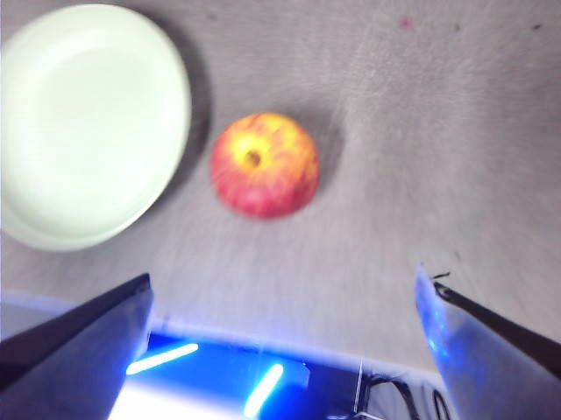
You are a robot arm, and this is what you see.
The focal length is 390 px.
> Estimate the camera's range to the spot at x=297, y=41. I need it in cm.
32.0 cm
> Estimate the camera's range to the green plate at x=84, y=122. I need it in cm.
35.2 cm
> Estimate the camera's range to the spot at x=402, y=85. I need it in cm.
29.9 cm
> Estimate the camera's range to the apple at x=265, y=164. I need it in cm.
25.1 cm
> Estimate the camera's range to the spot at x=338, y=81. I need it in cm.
30.9 cm
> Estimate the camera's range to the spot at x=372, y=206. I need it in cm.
29.5 cm
